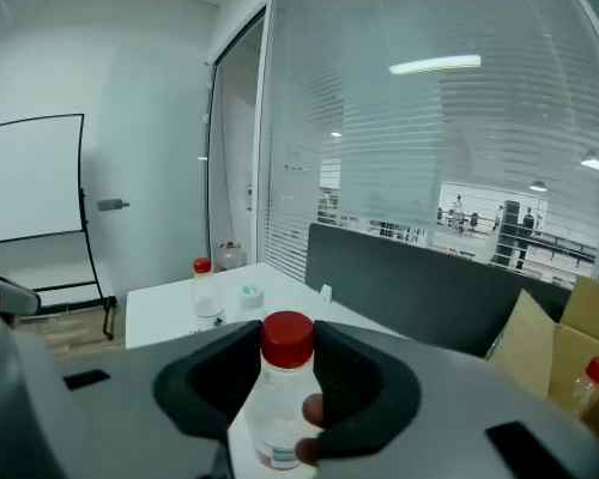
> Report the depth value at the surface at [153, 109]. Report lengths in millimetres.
964 mm
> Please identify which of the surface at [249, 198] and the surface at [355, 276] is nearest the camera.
the surface at [355, 276]
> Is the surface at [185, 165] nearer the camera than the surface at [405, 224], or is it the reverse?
the surface at [405, 224]
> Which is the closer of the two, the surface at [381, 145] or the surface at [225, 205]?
the surface at [381, 145]
